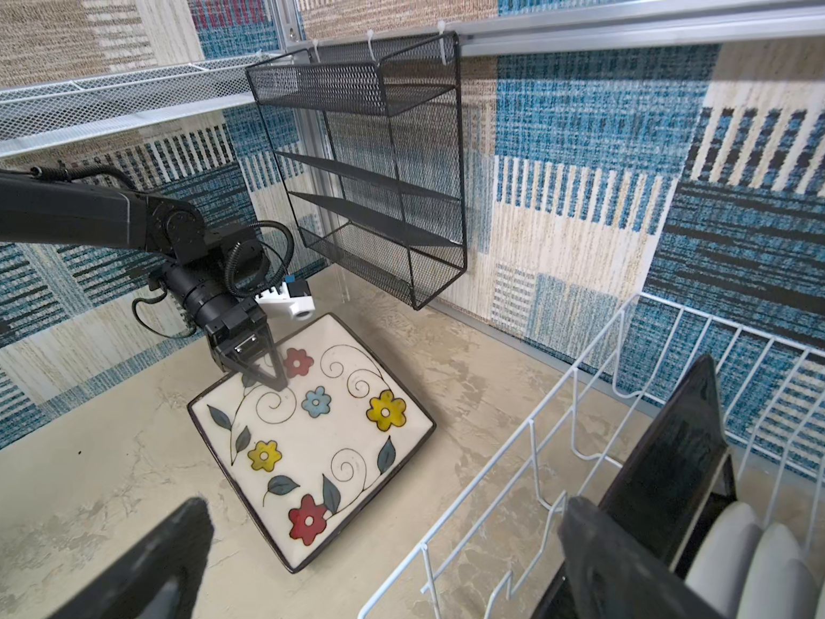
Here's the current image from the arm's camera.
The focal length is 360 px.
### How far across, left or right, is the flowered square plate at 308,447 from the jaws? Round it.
left: 10 centimeters

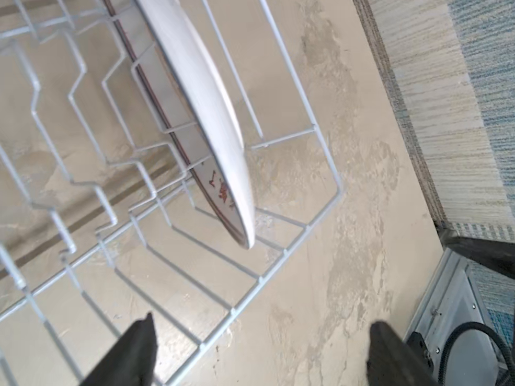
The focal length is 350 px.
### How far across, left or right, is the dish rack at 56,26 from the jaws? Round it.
left: 16 centimeters

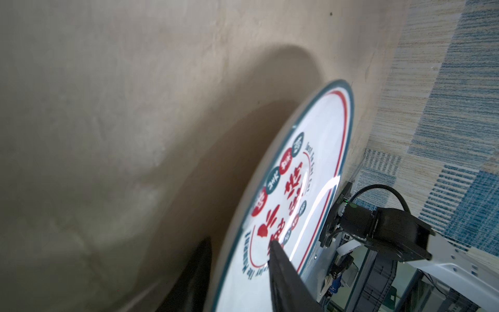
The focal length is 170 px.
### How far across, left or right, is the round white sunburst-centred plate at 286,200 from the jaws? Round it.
right: 3 centimeters

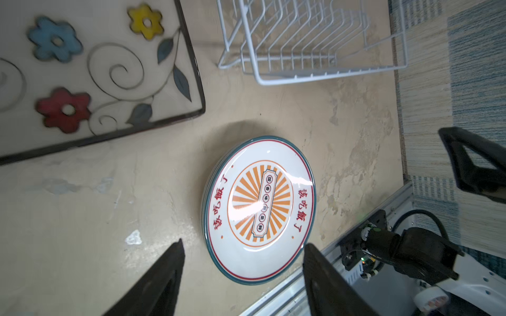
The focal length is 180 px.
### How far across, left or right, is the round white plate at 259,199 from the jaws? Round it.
right: 2 centimeters

